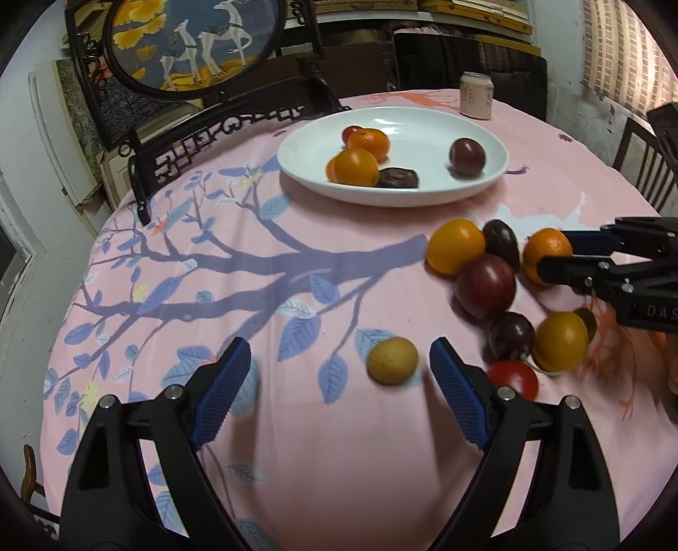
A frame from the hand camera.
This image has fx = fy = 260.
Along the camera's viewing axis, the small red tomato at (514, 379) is 9.2 cm out.
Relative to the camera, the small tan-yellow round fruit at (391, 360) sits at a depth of 11.8 cm.
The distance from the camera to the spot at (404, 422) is 11.1 cm.
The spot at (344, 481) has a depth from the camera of 9.4 cm.
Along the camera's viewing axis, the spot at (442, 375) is 9.9 cm out.
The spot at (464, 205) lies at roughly 21.1 cm from the camera.
